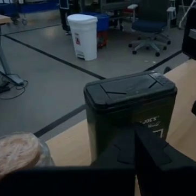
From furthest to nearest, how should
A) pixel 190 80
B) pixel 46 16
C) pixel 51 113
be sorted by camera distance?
pixel 46 16
pixel 51 113
pixel 190 80

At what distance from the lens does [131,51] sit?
3.051 m

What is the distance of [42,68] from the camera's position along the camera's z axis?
2585 mm

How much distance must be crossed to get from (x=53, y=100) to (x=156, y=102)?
6.105 feet

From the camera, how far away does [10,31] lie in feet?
14.493

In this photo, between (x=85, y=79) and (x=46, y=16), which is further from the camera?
(x=46, y=16)

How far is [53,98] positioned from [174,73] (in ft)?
5.742

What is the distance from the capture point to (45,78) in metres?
2.342

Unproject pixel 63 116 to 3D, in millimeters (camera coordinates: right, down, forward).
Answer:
(-310, 170, 1680)

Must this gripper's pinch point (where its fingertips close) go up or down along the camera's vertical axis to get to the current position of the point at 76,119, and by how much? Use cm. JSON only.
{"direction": "down", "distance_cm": 17.5}

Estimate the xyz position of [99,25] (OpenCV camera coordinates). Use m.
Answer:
(0.027, -1.151, 2.833)

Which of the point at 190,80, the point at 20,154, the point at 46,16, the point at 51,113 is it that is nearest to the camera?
the point at 20,154

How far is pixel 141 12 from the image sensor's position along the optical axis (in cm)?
283.0

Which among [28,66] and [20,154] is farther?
[28,66]

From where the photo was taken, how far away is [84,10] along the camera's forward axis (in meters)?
3.433

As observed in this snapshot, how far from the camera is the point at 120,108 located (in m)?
0.106

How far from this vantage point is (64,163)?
6.66 inches

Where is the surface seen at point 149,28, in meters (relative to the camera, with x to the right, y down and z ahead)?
(0.770, -1.050, 2.597)

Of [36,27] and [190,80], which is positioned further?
[36,27]

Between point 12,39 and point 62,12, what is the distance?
46.11 inches

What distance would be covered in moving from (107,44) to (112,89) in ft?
11.109

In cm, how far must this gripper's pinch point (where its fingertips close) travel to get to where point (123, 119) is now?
1.0

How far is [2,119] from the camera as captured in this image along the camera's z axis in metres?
1.684

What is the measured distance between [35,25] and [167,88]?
17.143 ft

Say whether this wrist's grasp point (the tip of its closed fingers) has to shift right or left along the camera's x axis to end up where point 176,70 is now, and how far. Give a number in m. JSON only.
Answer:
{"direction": "right", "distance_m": 0.122}

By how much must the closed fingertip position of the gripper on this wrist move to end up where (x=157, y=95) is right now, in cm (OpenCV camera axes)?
(1.5, -2.1, 0.2)

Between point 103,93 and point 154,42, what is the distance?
3.289 m
